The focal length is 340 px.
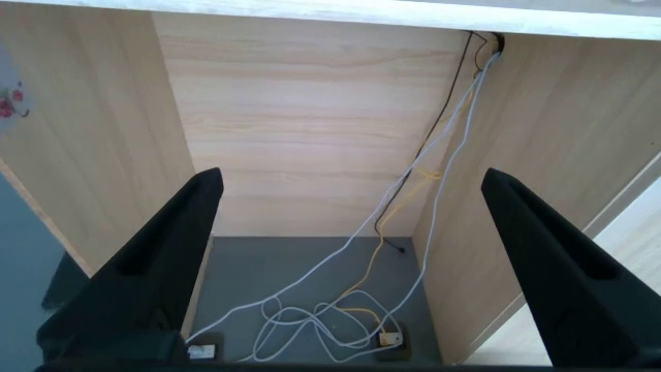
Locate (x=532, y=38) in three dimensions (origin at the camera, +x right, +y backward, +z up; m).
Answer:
(0.395, -0.657, 0.316)

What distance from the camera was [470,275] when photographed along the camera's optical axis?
0.891 meters

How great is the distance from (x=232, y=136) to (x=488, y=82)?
657mm

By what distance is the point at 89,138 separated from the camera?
21.30 inches

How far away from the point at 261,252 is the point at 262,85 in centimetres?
61.5

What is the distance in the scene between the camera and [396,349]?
1.065 m

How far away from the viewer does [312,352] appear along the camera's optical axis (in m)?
1.045

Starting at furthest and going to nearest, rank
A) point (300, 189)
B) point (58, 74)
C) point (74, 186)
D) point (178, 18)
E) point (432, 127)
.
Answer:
point (300, 189) → point (432, 127) → point (178, 18) → point (74, 186) → point (58, 74)

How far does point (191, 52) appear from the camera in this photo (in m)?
0.753

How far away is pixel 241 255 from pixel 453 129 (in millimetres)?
808

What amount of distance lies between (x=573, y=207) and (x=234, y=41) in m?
0.734

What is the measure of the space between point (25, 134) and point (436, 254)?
100.9 centimetres

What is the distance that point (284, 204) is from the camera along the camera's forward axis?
114.7 cm

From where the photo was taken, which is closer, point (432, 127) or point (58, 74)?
point (58, 74)

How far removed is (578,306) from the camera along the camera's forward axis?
8.3cm

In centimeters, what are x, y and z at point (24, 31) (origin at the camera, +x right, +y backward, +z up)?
(-37.5, -41.9, 21.0)

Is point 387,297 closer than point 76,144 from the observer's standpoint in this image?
No

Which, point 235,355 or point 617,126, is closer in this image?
point 617,126

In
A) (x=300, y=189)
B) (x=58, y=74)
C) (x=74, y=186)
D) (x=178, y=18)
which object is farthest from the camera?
(x=300, y=189)

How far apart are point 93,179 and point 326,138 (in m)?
0.565

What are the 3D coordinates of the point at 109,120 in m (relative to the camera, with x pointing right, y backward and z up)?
(-0.376, -0.583, 0.138)

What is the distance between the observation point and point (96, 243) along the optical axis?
57.8 cm

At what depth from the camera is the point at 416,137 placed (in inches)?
38.06
